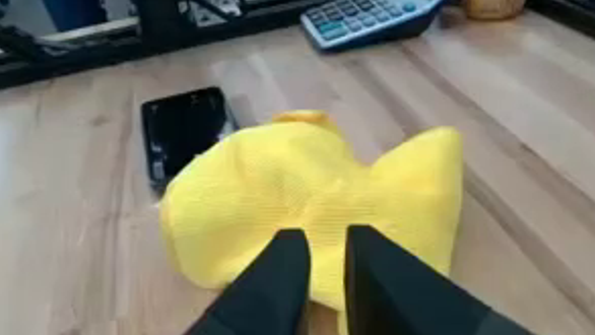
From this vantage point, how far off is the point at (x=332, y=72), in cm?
The camera sees the point at (x=332, y=72) at a depth of 58.9 cm.

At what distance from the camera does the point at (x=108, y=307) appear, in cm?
The z-distance from the camera to the point at (x=108, y=307) is 35.0 cm.

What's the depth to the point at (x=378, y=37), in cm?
The camera sees the point at (x=378, y=37) at a depth of 63.7 cm.

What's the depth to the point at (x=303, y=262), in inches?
From where the picture was taken, the point at (x=303, y=262) is about 3.6 in away.

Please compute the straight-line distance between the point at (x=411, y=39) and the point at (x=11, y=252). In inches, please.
As the crow flies, the point at (x=411, y=39) to the point at (x=11, y=252) is 15.8 in.

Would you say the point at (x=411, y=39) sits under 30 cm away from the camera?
No.

